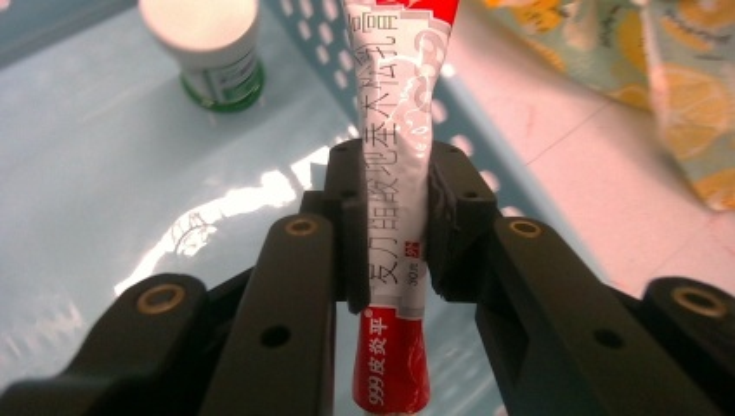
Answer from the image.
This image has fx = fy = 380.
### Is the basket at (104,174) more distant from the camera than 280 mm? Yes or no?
No

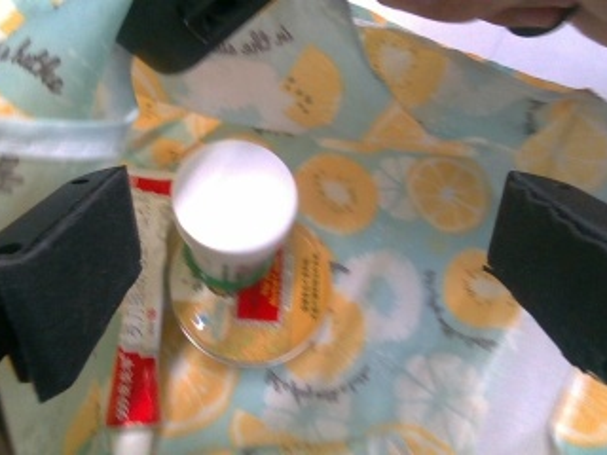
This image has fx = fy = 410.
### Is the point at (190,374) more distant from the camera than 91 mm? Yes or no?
Yes

